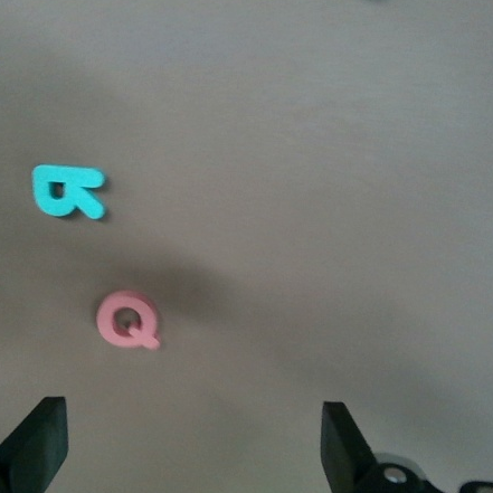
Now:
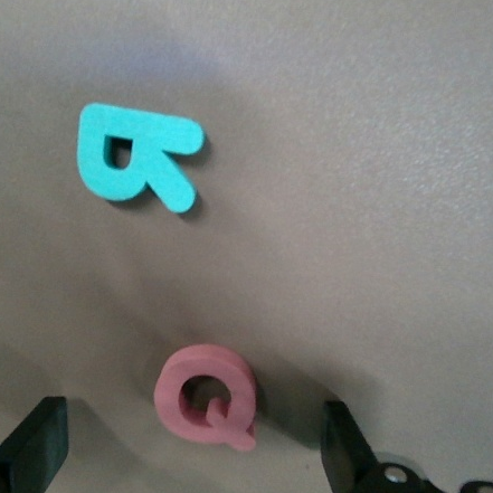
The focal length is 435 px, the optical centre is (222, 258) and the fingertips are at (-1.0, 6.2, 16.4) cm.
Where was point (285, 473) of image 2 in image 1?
[182, 359]
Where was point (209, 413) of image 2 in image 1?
[131, 330]
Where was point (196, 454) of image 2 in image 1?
[126, 352]
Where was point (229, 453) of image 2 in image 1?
[145, 350]
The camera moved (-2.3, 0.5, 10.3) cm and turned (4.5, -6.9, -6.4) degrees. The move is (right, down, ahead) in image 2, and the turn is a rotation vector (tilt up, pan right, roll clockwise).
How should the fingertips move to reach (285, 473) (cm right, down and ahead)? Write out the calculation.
Same point in image 1: (182, 359)
Lens distortion: small
Without the rotation = (182, 359) rotated by (-4.5, 6.9, 6.4) degrees = (221, 393)
Parallax in y = 393 − 473 = -80 px
Pixels from centre = 393 − 258 = 135 px
Depth = (focal length × move down − pixels from centre × move ahead) ÷ parallax = (435 × 0.5 − 135 × 10.3) ÷ (-80) = (217.5 − 1390.5) ÷ (-80) = -1173 ÷ (-80) = 14.7 cm
Right of the camera = (x − centre x) × depth ÷ focal length = (285 − 222) × 14.7 ÷ 435 = 2.1 cm
Down from the camera = (y − centre y) × depth ÷ focal length = (473 − 258) × 14.7 ÷ 435 = 7.3 cm
Offset = (right, down, depth) − fingertips = (2.1, 7.3, 14.7) − (-1.0, 6.2, 16.4) = (3.1, 1.1, -1.7) cm
Between the fingers? maybe
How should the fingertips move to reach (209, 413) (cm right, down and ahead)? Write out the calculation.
Same point in image 1: (131, 330)
Lens distortion: small
Without the rotation = (131, 330) rotated by (-4.5, 6.9, 6.4) degrees = (174, 356)
Parallax in y = 356 − 413 = -57 px
Pixels from centre = 356 − 258 = 98 px
Depth = (focal length × move down − pixels from centre × move ahead) ÷ parallax = (435 × 0.5 − 98 × 10.3) ÷ (-57) = (217.5 − 1009.4) ÷ (-57) = -791.9 ÷ (-57) = 13.9 cm
Right of the camera = (x − centre x) × depth ÷ focal length = (209 − 222) × 13.9 ÷ 435 = -0.4 cm
Down from the camera = (y − centre y) × depth ÷ focal length = (413 − 258) × 13.9 ÷ 435 = 5.0 cm
Offset = (right, down, depth) − fingertips = (-0.4, 5.0, 13.9) − (-1.0, 6.2, 16.4) = (0.6, -1.2, -2.5) cm
Between the fingers? maybe
